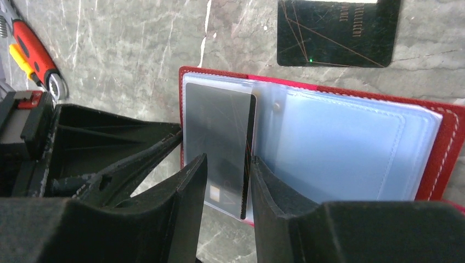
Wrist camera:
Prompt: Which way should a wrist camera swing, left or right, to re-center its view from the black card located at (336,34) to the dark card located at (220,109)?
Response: left

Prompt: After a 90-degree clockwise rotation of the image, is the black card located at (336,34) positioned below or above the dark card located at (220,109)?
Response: below

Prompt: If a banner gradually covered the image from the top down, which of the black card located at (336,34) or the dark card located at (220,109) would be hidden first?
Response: the black card

